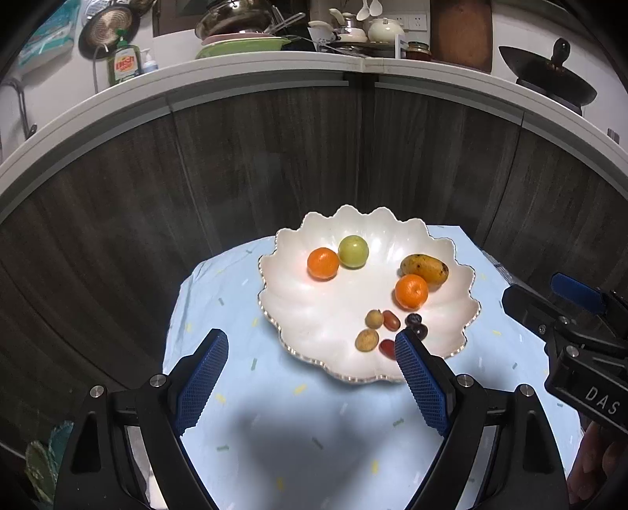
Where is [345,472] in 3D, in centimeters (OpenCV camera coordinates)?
(3.4, 20.5, 17.4)

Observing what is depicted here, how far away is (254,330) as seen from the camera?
30.0cm

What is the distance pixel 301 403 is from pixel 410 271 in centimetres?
22.1

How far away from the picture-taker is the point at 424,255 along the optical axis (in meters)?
0.30

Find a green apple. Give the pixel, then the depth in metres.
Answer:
[353, 251], 0.346 metres

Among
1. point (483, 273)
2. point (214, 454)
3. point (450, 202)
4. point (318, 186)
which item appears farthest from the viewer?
point (318, 186)

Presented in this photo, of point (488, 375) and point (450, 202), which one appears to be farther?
point (450, 202)

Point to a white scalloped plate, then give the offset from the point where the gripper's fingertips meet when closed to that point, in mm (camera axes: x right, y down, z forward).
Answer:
(298,309), offset (-17, 21, 179)

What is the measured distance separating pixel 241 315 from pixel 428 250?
0.29 m

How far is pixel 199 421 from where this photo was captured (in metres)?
0.21

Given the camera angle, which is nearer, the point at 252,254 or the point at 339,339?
the point at 339,339

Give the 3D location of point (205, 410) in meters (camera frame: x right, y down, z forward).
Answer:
(-0.120, 0.163, 0.219)

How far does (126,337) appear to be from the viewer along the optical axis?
384mm

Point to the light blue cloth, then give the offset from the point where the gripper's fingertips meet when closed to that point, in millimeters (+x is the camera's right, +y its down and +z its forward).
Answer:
(298, 439), offset (-13, 143, 72)

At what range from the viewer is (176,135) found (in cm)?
28.6

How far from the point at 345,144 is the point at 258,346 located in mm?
504

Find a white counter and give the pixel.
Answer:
(274,66)

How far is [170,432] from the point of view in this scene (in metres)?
0.05

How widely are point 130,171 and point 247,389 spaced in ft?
1.14

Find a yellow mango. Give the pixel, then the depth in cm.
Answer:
[424, 268], 29.6 cm

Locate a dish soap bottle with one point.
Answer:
(125, 65)

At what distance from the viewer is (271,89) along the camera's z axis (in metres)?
0.34

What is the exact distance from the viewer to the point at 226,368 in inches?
10.19
